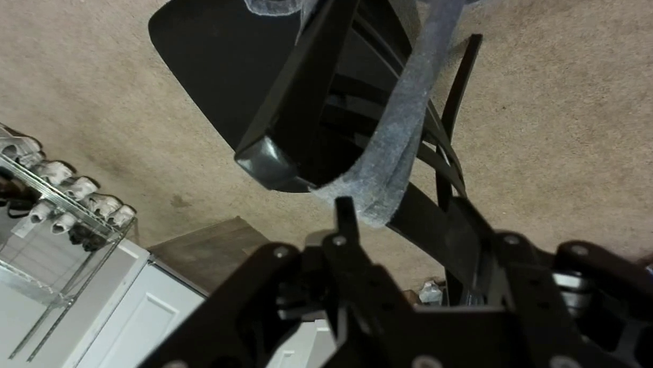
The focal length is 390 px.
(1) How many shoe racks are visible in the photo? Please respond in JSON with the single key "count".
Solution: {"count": 1}
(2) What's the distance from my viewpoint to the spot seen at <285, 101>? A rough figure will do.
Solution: That's 0.2 metres.
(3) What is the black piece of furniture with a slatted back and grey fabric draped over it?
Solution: It is a chair.
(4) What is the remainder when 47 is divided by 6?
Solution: The remainder is 5.
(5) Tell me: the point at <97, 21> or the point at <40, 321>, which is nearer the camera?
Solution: The point at <97, 21>.
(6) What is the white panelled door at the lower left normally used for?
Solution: Closing off a room or space
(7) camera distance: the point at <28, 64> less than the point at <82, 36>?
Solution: No.
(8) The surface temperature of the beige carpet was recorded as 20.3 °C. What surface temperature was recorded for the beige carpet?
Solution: 20.3 °C
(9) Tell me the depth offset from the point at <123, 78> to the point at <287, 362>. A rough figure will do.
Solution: Depth difference is 1.4 metres.
